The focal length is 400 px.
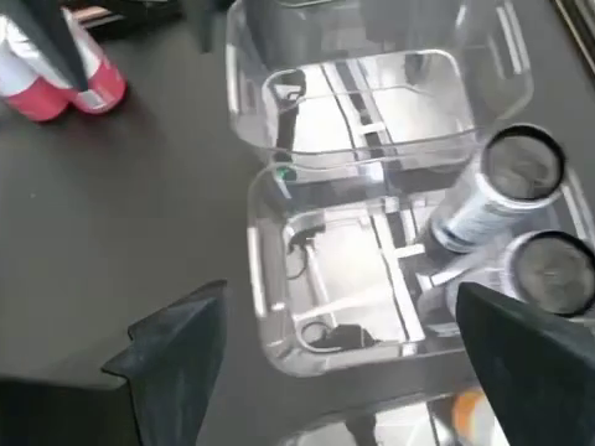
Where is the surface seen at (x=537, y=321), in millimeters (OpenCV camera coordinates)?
(48, 20, 79)

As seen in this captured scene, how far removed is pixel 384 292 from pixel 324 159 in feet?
0.484

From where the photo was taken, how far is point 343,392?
367 millimetres

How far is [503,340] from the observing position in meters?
0.084

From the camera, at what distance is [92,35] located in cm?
51.3

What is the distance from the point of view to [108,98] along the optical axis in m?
0.461

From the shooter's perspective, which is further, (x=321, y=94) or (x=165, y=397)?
(x=321, y=94)

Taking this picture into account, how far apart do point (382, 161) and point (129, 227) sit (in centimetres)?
28.0

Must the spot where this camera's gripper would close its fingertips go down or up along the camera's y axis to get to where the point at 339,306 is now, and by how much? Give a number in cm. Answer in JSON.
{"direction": "down", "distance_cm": 6.2}

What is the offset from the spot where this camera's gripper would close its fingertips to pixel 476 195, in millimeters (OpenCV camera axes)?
(107, -38, 157)

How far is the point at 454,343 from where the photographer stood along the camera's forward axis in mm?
368

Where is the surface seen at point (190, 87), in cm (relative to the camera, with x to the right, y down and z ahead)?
(-12.7, -16.0, 47.8)

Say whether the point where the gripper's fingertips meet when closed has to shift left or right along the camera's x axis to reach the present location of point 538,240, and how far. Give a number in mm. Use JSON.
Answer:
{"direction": "right", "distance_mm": 131}

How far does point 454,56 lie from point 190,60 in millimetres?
310

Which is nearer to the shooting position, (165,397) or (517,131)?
(165,397)

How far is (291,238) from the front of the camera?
0.413m

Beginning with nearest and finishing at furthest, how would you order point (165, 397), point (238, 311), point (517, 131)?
point (165, 397) < point (517, 131) < point (238, 311)

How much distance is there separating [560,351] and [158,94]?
1.622ft

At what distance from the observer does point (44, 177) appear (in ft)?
1.525

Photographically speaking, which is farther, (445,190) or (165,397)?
(445,190)

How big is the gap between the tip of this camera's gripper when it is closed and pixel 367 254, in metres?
0.297

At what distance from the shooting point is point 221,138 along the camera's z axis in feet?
1.493

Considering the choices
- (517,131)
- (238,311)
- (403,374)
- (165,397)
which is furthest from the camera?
(238,311)

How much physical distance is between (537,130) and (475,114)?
0.643 feet

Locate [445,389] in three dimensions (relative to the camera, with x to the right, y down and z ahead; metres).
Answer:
(0.134, 0.151, 0.358)

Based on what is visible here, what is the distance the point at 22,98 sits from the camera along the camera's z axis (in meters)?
0.442

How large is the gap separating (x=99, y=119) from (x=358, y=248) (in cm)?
33.9
